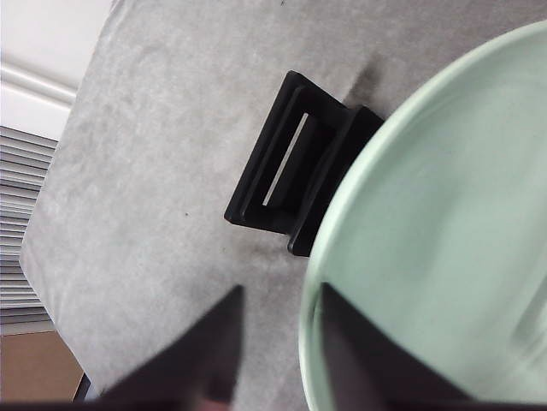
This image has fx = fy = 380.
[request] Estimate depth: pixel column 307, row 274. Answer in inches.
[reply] 4
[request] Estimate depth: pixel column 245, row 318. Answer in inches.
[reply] 14
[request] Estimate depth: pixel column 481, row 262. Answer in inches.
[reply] 7
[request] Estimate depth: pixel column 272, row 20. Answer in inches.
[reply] 15
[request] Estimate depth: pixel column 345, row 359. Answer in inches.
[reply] 3
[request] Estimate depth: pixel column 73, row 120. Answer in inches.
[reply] 24
